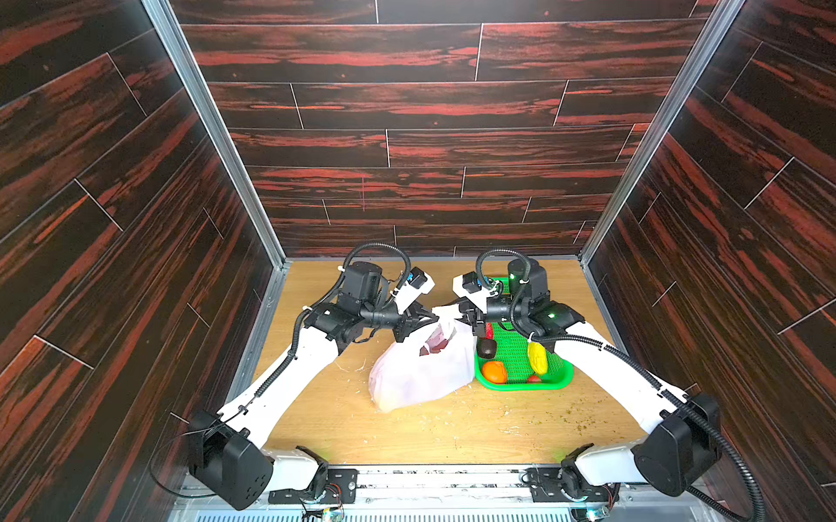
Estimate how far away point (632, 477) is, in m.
0.524
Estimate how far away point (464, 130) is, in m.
0.869
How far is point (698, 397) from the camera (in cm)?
42.7
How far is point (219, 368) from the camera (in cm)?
91.0
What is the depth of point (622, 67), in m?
0.760
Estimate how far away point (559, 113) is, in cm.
83.5
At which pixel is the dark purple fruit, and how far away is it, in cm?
(486, 349), 92.6 cm
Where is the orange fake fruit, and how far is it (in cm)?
(495, 372), 86.7 cm
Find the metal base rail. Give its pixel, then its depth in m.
(400, 493), 0.755 m
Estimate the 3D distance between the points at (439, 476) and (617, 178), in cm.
101.0
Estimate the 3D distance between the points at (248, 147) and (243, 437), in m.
0.822
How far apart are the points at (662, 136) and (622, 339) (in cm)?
61.0
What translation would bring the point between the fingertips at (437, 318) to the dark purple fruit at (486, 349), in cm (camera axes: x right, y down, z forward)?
15.7, 11.0, 22.4
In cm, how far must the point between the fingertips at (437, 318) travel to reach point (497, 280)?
16.7
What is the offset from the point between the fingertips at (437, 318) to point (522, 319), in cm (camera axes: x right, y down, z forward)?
15.2, -0.7, -10.7
